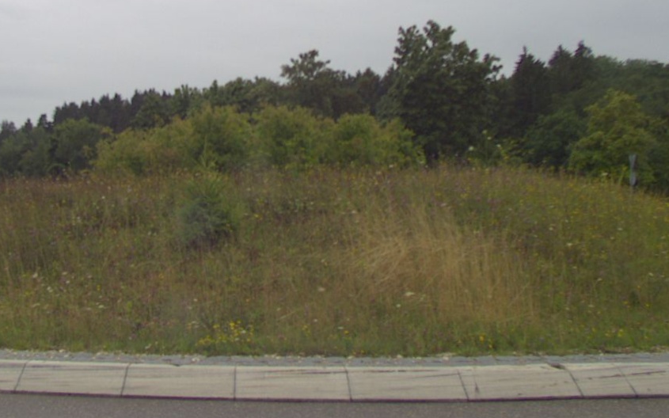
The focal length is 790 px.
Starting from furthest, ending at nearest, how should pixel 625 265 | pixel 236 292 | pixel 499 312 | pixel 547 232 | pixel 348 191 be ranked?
pixel 348 191 > pixel 547 232 > pixel 625 265 > pixel 236 292 > pixel 499 312

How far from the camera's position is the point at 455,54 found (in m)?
47.5

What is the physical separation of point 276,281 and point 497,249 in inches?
95.6

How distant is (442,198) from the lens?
11.7 m

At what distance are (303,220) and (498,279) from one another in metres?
2.83

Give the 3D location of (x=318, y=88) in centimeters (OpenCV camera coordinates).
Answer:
(-117, -818, 5555)

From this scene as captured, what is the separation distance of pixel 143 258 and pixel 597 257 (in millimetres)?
5404

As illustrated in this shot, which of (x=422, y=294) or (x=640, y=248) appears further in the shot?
(x=640, y=248)

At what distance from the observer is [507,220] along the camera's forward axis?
11.0m

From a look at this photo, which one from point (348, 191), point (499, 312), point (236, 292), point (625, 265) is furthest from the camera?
point (348, 191)

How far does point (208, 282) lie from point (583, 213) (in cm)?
568

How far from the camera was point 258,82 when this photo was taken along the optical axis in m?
67.6

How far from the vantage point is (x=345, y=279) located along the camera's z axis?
8.94 metres

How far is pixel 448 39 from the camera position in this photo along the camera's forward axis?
47060 millimetres

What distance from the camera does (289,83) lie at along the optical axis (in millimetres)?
54552

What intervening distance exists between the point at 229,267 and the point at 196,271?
0.40 metres

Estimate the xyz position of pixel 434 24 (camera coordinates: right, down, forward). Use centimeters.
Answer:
(568, -1059, 4810)

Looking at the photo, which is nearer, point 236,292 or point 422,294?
point 422,294

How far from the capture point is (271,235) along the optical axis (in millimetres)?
10074

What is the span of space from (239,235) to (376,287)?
2657mm

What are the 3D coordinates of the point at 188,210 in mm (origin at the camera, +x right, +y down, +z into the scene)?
(-1853, 33, 9860)

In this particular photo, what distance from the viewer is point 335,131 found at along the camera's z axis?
16.5 metres

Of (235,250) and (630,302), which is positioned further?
(235,250)
